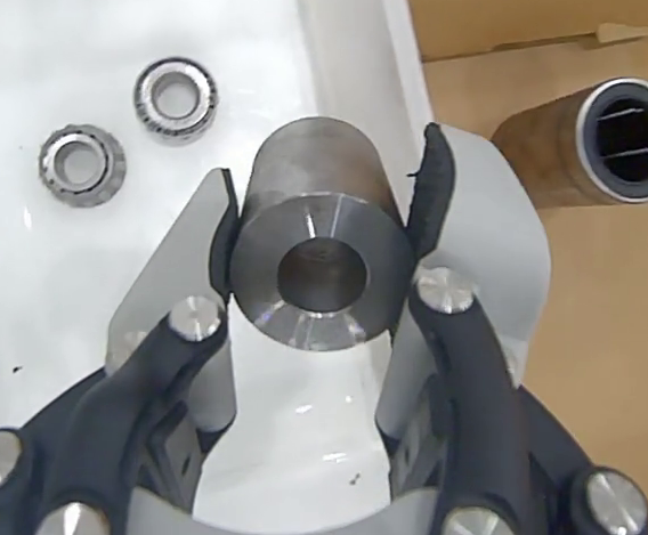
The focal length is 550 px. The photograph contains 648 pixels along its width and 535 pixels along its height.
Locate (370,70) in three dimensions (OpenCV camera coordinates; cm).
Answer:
(1.7, -7.5, 20.0)

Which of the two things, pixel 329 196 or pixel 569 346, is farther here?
pixel 569 346

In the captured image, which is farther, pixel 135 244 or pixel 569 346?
pixel 569 346

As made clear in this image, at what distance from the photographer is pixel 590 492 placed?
74mm

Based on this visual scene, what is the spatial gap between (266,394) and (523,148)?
0.17m

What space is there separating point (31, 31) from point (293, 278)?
214mm

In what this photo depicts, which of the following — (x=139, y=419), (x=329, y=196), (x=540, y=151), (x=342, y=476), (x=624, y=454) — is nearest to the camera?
(x=139, y=419)

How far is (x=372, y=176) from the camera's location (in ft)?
0.38

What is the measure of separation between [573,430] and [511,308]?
0.761 ft

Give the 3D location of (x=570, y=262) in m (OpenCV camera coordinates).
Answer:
(0.126, -0.002, 0.286)

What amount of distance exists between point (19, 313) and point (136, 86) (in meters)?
0.12

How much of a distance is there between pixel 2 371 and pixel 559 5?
307 mm

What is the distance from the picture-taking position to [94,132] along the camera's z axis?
23.2cm

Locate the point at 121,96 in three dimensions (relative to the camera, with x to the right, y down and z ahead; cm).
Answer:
(-9.7, -8.0, 24.6)

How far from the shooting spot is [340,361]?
274mm

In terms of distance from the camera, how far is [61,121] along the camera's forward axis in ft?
0.80

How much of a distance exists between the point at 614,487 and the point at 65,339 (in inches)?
9.32

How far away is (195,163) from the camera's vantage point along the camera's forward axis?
254 mm

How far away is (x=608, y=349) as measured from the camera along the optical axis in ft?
0.96

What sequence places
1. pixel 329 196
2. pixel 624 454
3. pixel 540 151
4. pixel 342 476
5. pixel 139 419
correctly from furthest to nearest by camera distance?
1. pixel 624 454
2. pixel 342 476
3. pixel 540 151
4. pixel 329 196
5. pixel 139 419

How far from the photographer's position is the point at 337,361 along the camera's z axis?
0.27m

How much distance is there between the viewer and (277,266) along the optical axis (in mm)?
109

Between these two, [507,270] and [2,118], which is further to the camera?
[2,118]
